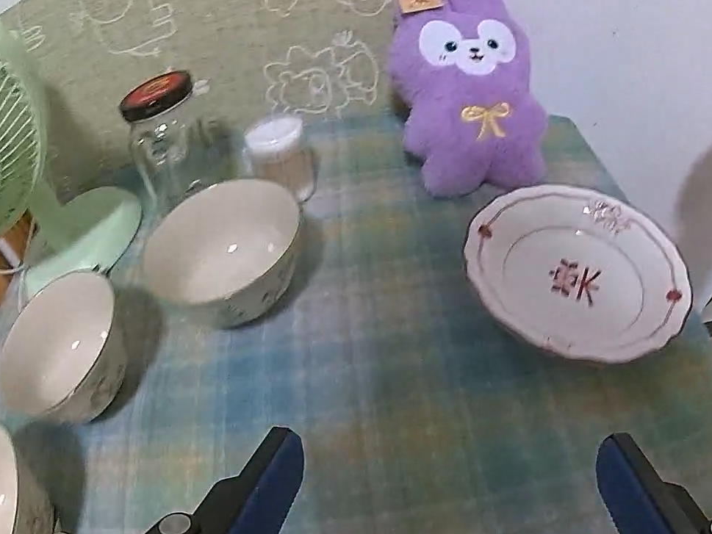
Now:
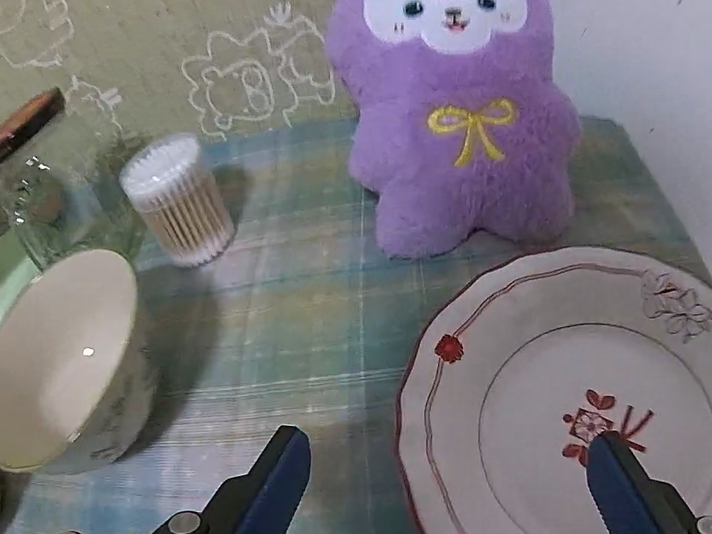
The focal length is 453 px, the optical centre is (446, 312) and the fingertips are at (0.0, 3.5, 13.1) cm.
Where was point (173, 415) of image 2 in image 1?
[299, 291]
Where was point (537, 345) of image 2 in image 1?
[531, 236]
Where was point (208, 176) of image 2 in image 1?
[305, 145]
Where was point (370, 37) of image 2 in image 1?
[424, 61]
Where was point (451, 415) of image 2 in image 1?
[489, 262]
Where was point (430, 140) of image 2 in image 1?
[462, 124]
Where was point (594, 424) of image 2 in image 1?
[566, 276]
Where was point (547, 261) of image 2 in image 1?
[532, 191]
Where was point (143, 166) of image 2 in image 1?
[261, 132]
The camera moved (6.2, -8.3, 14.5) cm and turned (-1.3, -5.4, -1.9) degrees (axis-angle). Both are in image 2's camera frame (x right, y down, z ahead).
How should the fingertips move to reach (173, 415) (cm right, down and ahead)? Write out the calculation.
Match in image 1: (299, 291)
Lens distortion: too large to triangulate
Depth ~ 20.8 cm
Right of the camera ~ -14.8 cm
Down from the camera ~ 5.5 cm
Offset = (right, down, depth) - fingertips = (-14.8, 5.5, 20.8) - (0.0, 3.5, 13.1) = (-14.8, 2.0, 7.7) cm
Between the fingers? no
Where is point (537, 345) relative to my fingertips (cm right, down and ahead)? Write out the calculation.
Match in image 1: (531, 236)
Lens distortion: small
Without the rotation = (531, 236) rotated by (1.3, 5.4, 1.9) degrees = (579, 227)
Parallax in y = 227 - 345 = -118 px
Pixels from centre = 227 - 312 = -85 px
Depth = (focal length * move down - pixels from centre * move ahead) / parallax = (453 * (-8.3) - (-85) * 14.5) / (-118) = (-3759.9 - (-1232.5)) / (-118) = -2527.4 / (-118) = 21.4 cm
Right of the camera = (x - centre x) * depth / focal length = (537 - 446) * 21.4 / 453 = 4.3 cm
Down from the camera = (y - centre y) * depth / focal length = (345 - 312) * 21.4 / 453 = 1.6 cm
Offset = (right, down, depth) - fingertips = (4.3, 1.6, 21.4) - (0.0, 3.5, 13.1) = (4.3, -1.9, 8.3) cm
Between the fingers? no
